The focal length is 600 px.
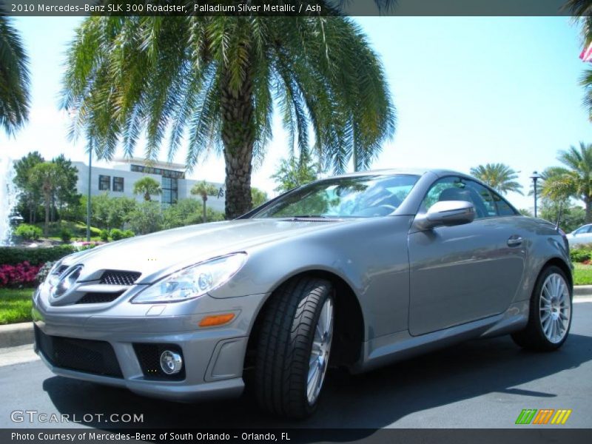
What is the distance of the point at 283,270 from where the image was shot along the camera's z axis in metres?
3.06

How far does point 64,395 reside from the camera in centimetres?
367

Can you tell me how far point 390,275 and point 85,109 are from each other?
27.2 feet

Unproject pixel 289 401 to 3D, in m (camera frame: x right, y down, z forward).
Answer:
(-0.03, 0.89, 3.00)

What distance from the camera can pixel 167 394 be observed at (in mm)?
2781

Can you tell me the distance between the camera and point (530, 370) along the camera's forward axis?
4.36 m

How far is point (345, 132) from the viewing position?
1116 centimetres

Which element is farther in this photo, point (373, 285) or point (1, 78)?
point (1, 78)

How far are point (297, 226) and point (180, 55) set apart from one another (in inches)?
289

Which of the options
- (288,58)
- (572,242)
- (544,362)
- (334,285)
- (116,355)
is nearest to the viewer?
(116,355)

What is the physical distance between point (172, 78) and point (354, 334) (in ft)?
26.0

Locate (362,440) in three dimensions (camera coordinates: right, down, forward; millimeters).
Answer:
(331, 1081, 2980)

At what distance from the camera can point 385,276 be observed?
3.51 m

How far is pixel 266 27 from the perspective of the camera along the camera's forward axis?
29.8 feet

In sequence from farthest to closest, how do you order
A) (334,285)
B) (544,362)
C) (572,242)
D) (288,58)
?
(572,242) > (288,58) > (544,362) > (334,285)

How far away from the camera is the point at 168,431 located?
10.0 feet

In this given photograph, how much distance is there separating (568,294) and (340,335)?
2.61 metres

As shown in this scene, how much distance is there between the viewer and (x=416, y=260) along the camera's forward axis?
12.2 feet

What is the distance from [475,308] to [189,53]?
24.8 feet

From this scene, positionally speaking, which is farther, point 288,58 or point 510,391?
point 288,58

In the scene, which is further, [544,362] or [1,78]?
[1,78]

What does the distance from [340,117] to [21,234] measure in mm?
65115

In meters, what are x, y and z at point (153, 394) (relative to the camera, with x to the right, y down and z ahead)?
(-0.66, 0.80, 2.80)
